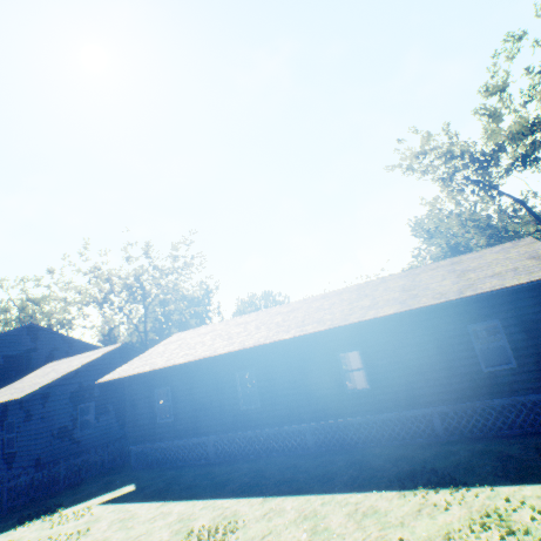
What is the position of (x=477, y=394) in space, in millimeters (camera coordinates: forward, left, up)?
(13333, -7068, -4181)

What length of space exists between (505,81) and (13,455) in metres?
36.4

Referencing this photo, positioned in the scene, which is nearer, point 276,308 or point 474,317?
point 474,317

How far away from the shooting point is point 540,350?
496 inches

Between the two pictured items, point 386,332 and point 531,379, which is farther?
point 386,332

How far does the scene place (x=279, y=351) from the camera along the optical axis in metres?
17.0

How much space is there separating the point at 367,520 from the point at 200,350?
11.4m

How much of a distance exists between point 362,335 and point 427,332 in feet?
8.09

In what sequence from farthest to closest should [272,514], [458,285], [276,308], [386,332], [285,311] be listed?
[276,308] > [285,311] > [386,332] > [458,285] > [272,514]

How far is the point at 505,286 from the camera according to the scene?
1206cm

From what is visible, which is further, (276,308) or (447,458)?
(276,308)

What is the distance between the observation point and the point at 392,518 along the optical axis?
29.1ft

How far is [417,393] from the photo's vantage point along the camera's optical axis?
1422 centimetres

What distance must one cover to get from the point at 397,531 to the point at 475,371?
7076mm

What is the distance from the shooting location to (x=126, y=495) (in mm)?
15524

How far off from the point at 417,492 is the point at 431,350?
17.7 ft

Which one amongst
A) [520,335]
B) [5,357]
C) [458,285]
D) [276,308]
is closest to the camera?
[520,335]

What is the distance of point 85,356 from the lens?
25.2 meters

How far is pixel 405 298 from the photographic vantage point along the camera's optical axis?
14752 mm

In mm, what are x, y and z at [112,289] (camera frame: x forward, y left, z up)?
(48339, 20147, -2167)

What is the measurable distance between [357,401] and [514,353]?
5800mm

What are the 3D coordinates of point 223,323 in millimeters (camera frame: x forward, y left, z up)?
(23775, 2913, -3159)

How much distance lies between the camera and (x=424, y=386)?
14.1 meters
